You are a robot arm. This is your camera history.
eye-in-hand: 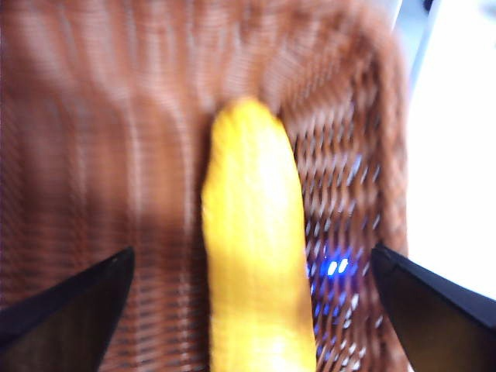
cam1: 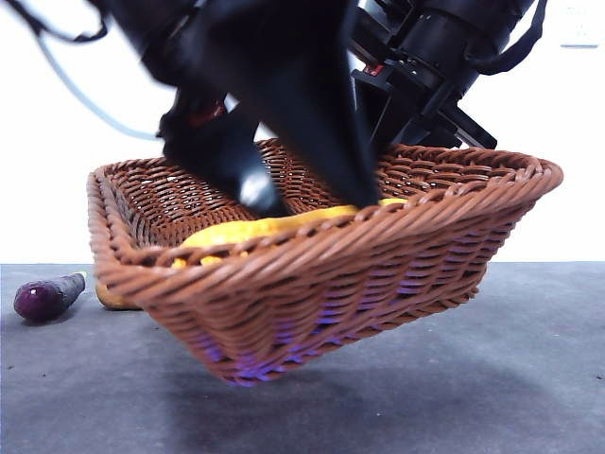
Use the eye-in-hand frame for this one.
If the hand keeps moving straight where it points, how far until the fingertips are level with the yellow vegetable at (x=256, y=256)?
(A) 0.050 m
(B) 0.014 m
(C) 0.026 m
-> (A) 0.050 m
